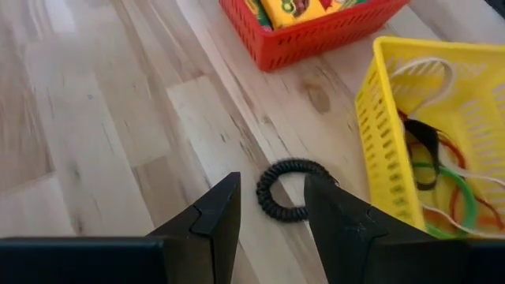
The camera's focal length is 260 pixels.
Direction to move the gripper sideways, away from the yellow-and-green crayon box near (289,12): left.
In this shot, the vertical image direction of the yellow-and-green crayon box near (289,12) with respect to the yellow basket near (467,114) is up.
With respect to the yellow-and-green crayon box near (289,12), the yellow basket near (467,114) is positioned to the right in the frame.
